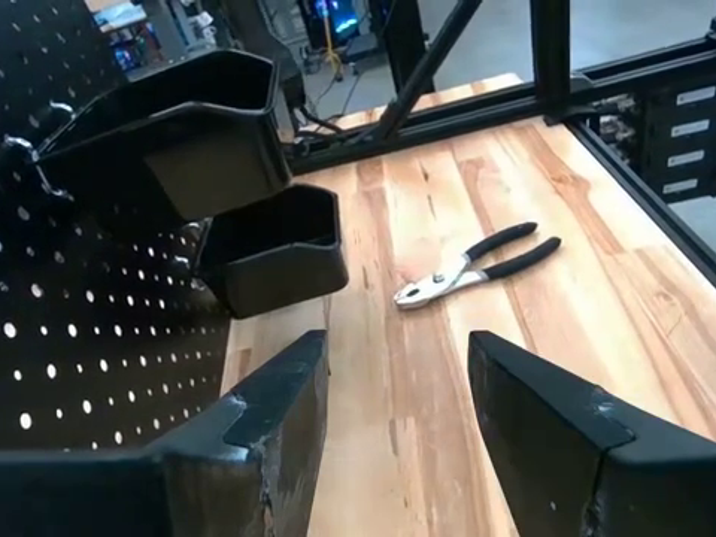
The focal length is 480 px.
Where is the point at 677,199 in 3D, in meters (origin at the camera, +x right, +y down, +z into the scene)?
(0.445, -0.096, 0.665)

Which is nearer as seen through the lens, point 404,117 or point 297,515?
point 297,515

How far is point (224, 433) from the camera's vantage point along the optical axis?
0.201ft

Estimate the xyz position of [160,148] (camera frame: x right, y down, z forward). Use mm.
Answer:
(-92, -56, 223)

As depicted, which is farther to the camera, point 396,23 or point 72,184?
point 396,23

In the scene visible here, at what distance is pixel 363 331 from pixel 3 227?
260 millimetres

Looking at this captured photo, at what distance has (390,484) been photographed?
11.55 inches

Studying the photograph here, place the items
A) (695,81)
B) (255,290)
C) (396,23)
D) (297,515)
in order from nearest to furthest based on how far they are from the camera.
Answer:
(297,515) < (255,290) < (695,81) < (396,23)

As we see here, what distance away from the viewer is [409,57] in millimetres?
1176

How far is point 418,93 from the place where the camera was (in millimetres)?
613

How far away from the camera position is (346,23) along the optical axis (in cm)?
362.1

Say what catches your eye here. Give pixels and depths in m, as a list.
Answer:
- black bin (176, 127): 0.216 m

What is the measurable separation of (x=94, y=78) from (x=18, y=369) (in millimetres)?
214

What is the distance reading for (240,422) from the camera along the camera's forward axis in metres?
0.064

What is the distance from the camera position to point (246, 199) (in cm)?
25.0

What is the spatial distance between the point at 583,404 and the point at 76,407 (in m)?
0.229

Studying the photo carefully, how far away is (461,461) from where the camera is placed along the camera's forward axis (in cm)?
29.2

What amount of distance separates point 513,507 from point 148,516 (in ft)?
0.230
